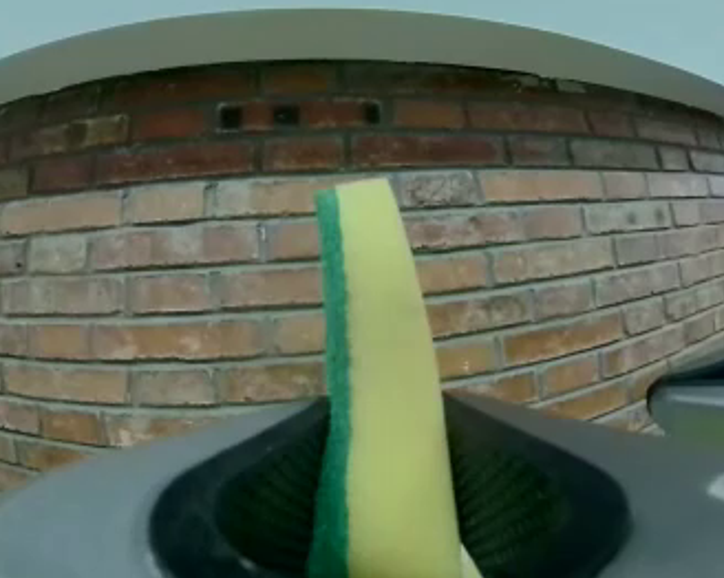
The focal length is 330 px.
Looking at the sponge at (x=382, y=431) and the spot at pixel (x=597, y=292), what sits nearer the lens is the sponge at (x=382, y=431).
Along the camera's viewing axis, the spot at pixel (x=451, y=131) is 43 cm out.
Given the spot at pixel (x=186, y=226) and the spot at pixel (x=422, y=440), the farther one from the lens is the spot at pixel (x=186, y=226).
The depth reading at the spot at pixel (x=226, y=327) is 40 cm.
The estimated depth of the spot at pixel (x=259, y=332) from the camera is 40 cm.
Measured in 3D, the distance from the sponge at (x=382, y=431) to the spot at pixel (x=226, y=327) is 35 cm.
